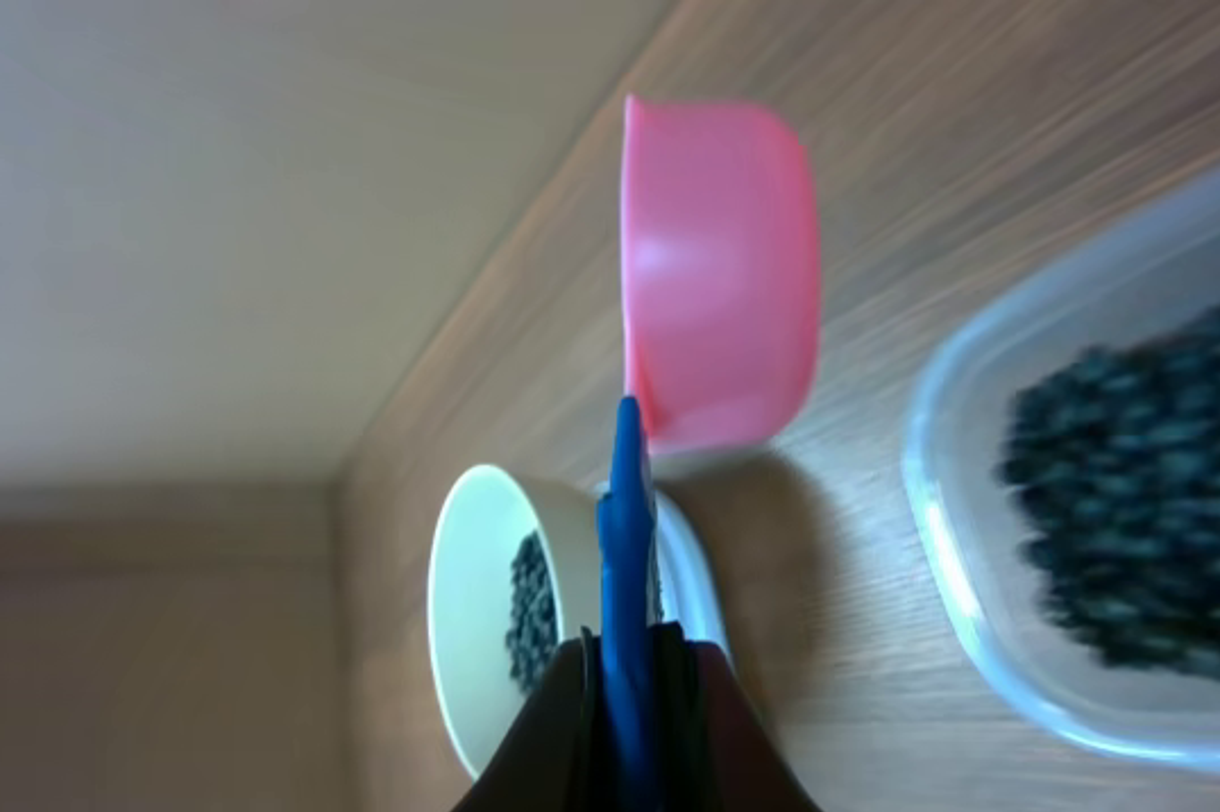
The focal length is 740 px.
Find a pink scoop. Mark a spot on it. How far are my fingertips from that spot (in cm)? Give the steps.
Where the fingertips would meet: at (643, 677), depth ≈ 9.5 cm
Pink scoop: at (722, 218), depth ≈ 12.4 cm
Forward = object depth - fingertip depth = 12.4 - 9.5 = 2.9 cm
Right of the fingertips ≈ 1.3 cm
Down from the fingertips ≈ -6.7 cm
Straight-line distance = √(forward² + right² + down²) = √(2.9² + 1.3² + (-6.7)²) = 7.4 cm
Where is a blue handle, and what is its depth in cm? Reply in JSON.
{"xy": [624, 506], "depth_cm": 9.1}
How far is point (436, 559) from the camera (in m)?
0.446
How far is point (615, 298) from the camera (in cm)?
47.8
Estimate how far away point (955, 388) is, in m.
0.208
